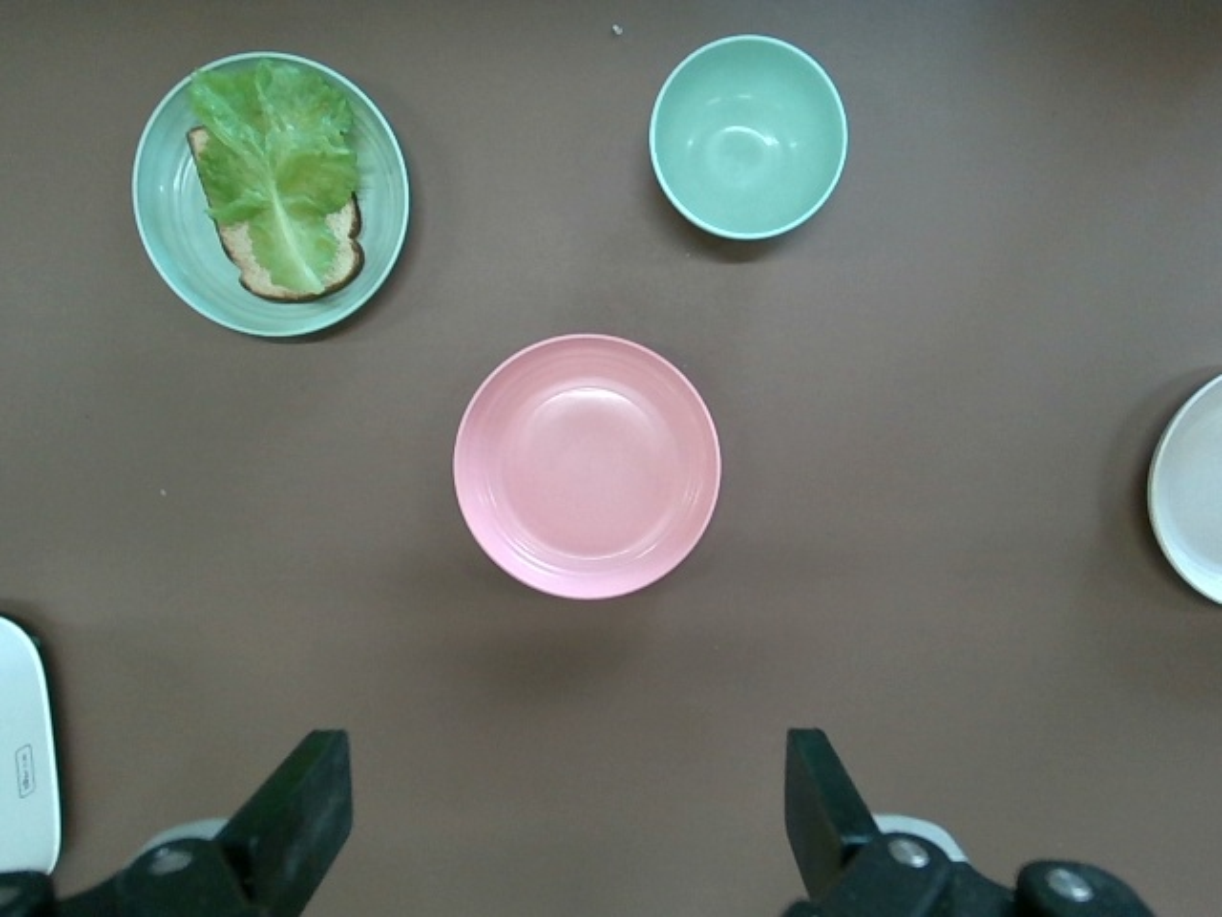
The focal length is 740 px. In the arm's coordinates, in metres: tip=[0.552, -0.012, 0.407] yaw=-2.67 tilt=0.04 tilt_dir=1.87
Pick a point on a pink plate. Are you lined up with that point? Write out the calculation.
Pink plate: at (587, 457)
Where the gripper would land: (607, 481)
Offset right in the picture ≈ -0.016 m
Offset up in the picture ≈ 0.018 m
Picture right, in the arm's axes = (cos(yaw), sin(yaw)) = (cos(-2.67), sin(-2.67)) = (-0.891, -0.454)
Picture up, in the arm's axes = (-sin(yaw), cos(yaw)) = (0.454, -0.891)
Move = offset right × picture right + offset up × picture up = -0.016 × (-0.891, -0.454) + 0.018 × (0.454, -0.891) = (0.022, -0.009) m
New position = tip + move = (0.552, -0.012) + (0.022, -0.009) = (0.574, -0.021) m
Distance to move = √(0.022² + (-0.009)²) = 0.024 m
Lined up (within 0.02 m)? 0.024 ≥ 0.02, so no
